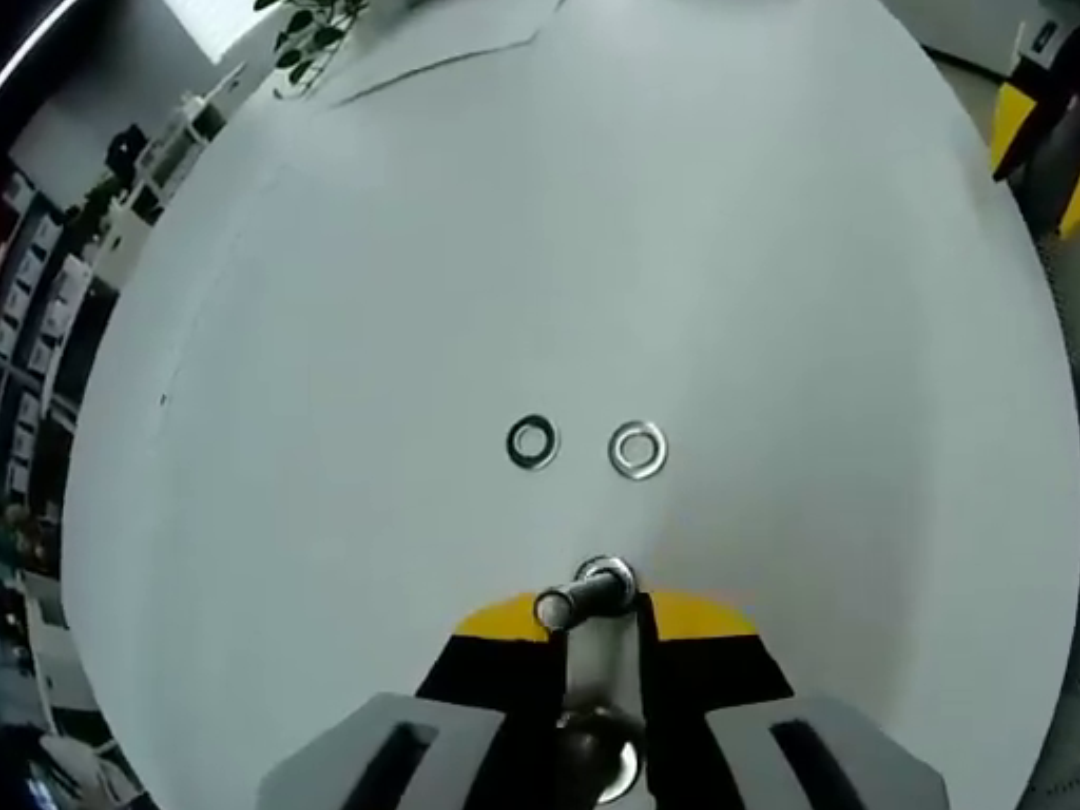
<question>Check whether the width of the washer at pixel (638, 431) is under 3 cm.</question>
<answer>yes</answer>
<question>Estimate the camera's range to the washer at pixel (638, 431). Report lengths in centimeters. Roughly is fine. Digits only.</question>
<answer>15</answer>
